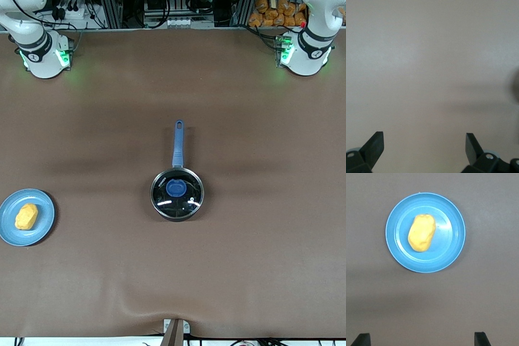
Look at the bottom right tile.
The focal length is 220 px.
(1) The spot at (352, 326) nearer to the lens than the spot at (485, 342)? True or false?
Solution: false
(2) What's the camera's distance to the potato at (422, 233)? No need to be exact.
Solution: approximately 501 mm
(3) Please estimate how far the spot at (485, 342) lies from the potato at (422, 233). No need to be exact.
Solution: approximately 389 mm
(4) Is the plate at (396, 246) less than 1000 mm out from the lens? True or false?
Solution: true
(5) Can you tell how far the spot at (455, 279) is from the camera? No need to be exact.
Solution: approximately 564 mm
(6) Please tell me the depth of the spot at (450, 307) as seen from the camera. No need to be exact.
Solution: approximately 571 mm
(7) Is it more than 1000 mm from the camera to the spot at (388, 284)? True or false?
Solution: false
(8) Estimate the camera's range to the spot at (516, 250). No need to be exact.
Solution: approximately 555 mm
